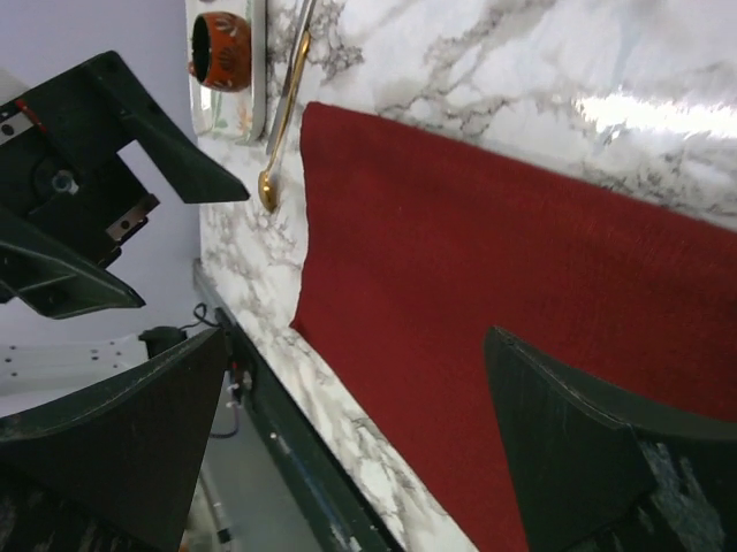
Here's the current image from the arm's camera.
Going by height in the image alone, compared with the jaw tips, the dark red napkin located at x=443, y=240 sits higher.
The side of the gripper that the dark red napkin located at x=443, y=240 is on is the right.
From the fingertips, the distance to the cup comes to 0.446 m.
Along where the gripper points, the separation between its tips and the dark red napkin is 0.125 m.
